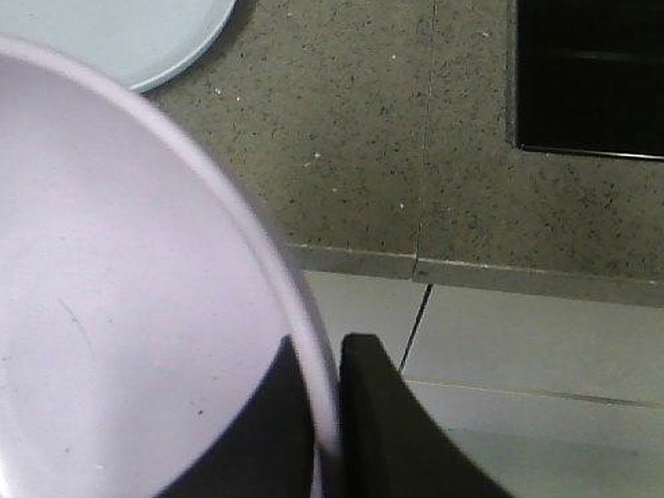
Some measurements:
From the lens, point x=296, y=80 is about 45.3 centimetres away.
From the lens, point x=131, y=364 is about 15.7 centimetres away.
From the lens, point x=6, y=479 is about 16.3 centimetres away.
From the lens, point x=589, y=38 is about 46.8 centimetres away.
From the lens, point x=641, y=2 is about 48.1 centimetres away.
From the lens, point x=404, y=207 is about 41.3 centimetres away.
